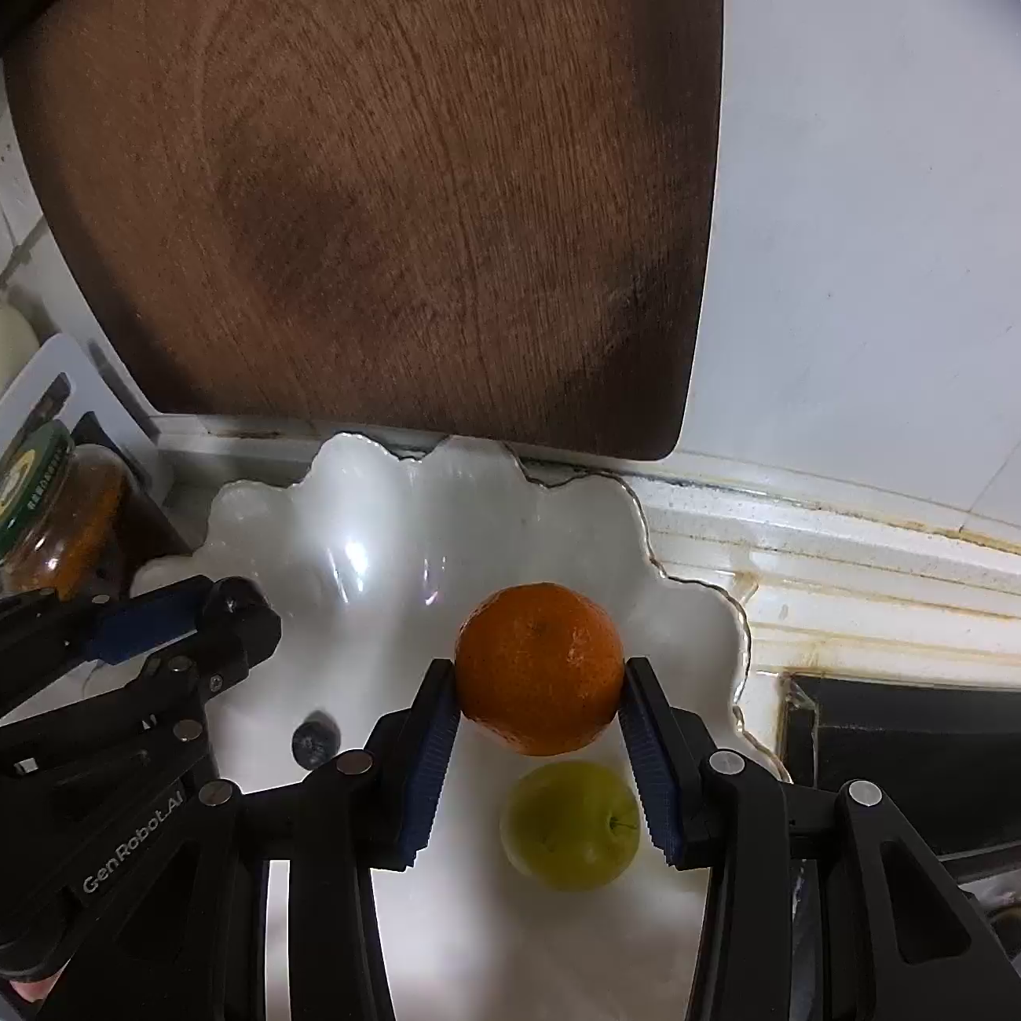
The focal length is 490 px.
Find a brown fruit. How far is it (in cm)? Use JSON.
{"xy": [538, 657], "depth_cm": 10.4}
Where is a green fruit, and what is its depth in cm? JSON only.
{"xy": [569, 820], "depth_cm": 13.1}
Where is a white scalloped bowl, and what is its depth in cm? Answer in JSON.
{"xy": [372, 558], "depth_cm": 21.9}
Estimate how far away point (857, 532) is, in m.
0.18
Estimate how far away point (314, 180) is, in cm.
8.9
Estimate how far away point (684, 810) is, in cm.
6.5
